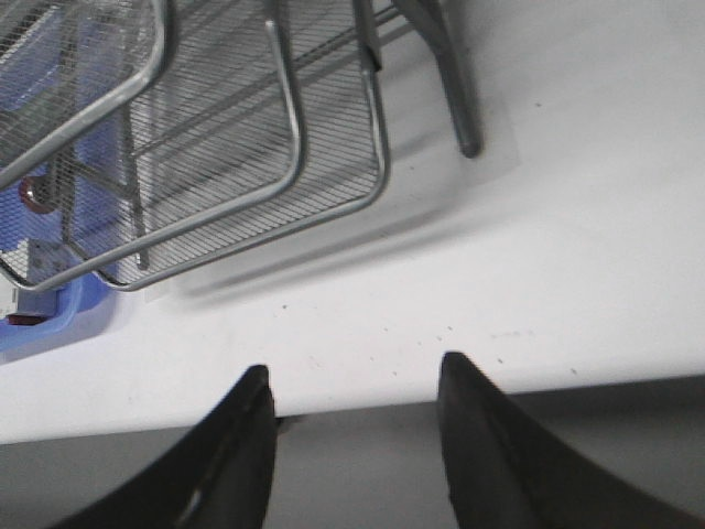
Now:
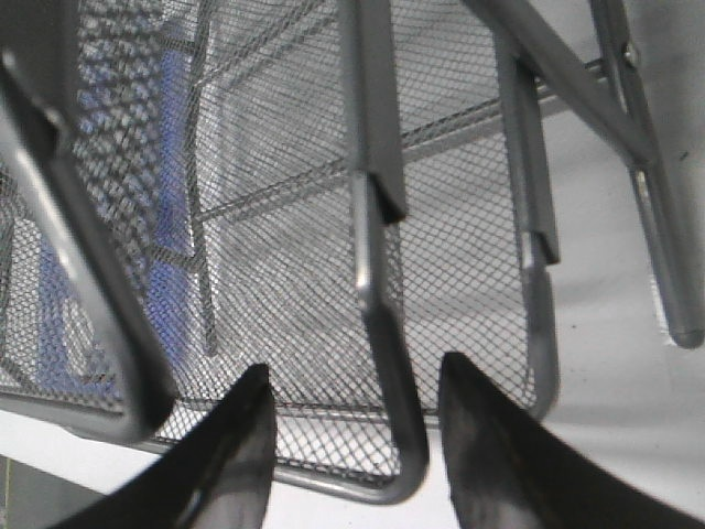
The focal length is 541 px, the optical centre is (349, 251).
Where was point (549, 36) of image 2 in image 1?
out of view
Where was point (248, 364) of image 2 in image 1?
[181, 260]
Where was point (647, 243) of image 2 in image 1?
[446, 100]
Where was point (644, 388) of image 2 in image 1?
[451, 192]
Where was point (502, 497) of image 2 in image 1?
on the gripper
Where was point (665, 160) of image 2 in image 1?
[456, 55]
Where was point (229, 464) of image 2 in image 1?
on the gripper
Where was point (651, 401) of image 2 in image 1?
[455, 198]
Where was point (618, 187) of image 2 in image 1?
[432, 77]
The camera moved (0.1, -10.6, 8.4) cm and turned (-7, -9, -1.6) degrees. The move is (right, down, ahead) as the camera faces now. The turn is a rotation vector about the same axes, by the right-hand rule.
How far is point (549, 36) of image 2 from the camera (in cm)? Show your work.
Match in image 1: out of view, so can't triangulate
Depth by eye ≈ 13.4 cm
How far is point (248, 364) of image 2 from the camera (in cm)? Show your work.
Match in image 1: (181, 260)
Lens distortion: small
With the camera's turn undone = (181, 260) rotated by (7, 9, 1.6) degrees = (271, 191)
Shift in y = 191 - 364 = -173 px
Pixels from centre = 191 - 251 = -60 px
Depth = (focal length × move down - pixels from centre × move ahead) / shift = (541 × (-10.6) - (-60) × 8.4) / (-173) = (-5734.6 - (-504)) / (-173) = -5230.6 / (-173) = 30.2 cm
